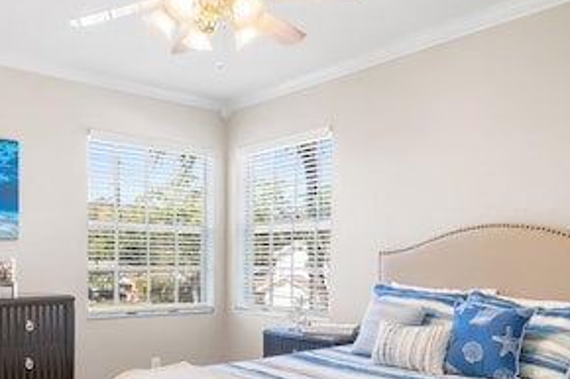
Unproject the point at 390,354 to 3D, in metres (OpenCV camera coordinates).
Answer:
(0.51, 0.80, 2.81)

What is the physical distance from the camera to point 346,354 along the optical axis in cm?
314

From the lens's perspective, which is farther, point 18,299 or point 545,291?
point 18,299

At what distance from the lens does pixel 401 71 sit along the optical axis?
4057 mm

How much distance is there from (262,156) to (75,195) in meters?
1.57

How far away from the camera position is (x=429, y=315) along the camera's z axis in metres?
3.06

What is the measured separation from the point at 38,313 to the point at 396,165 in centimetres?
253

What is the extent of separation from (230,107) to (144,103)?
81cm

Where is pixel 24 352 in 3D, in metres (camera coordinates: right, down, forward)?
(-1.66, 1.04, 3.66)

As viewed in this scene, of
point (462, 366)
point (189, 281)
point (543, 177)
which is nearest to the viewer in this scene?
point (462, 366)

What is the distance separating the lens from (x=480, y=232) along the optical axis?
3.38 m

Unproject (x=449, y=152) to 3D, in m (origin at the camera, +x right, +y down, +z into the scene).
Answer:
(1.00, -0.21, 3.72)

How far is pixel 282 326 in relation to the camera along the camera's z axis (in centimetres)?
467

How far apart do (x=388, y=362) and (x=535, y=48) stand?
74.5 inches

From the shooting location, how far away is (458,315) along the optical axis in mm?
2759

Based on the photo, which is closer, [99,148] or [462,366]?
[462,366]

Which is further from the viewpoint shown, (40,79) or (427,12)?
(40,79)

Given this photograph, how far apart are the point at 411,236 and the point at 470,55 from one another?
1136 millimetres

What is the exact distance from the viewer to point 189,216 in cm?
522

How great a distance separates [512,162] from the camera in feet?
11.2

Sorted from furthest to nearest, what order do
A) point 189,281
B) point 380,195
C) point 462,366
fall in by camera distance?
point 189,281, point 380,195, point 462,366

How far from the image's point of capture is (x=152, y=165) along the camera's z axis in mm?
5001

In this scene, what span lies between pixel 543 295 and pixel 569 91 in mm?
1074
